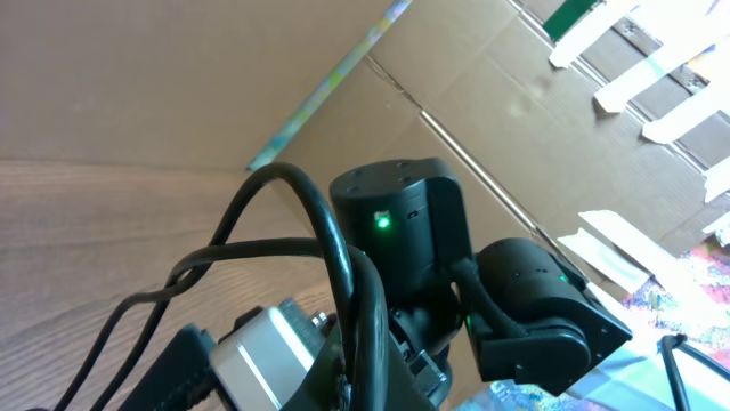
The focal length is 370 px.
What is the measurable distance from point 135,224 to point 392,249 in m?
0.574

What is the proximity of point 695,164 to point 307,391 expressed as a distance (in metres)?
0.948

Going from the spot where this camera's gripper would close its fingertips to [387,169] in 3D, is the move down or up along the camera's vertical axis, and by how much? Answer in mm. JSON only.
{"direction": "up", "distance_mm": 55}

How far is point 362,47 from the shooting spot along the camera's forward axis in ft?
3.065

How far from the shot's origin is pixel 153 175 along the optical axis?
2.382 feet

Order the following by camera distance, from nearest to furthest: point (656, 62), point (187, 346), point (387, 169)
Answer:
point (187, 346) < point (387, 169) < point (656, 62)

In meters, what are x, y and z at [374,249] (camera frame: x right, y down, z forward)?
(0.004, 0.022, 0.191)

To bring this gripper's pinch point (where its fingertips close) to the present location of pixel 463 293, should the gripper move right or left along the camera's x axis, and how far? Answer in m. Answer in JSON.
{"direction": "right", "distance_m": 0.054}

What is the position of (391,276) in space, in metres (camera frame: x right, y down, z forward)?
(0.014, 0.037, 0.197)

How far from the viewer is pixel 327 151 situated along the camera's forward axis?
100.1 centimetres

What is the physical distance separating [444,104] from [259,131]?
0.456 m

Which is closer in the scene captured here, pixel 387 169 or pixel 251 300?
pixel 387 169

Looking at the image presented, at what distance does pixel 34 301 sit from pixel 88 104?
0.292 metres

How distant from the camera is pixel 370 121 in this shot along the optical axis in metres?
0.957

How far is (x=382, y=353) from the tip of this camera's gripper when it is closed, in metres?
0.023

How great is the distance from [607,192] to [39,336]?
38.07 inches

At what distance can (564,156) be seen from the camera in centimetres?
80.9

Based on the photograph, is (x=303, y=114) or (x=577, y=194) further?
(x=303, y=114)

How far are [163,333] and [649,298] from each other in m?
0.912

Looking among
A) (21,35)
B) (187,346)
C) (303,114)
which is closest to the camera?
(187,346)

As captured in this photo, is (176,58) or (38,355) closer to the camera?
(38,355)

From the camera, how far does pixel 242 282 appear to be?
0.695 m

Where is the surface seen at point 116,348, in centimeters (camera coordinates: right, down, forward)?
(-30.5, 17.5, 44.9)

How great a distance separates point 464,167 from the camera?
88.3cm

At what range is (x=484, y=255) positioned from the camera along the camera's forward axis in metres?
0.239

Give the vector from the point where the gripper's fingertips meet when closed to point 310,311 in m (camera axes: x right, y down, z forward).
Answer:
(-0.116, 0.188, 0.687)

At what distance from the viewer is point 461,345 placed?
922 mm
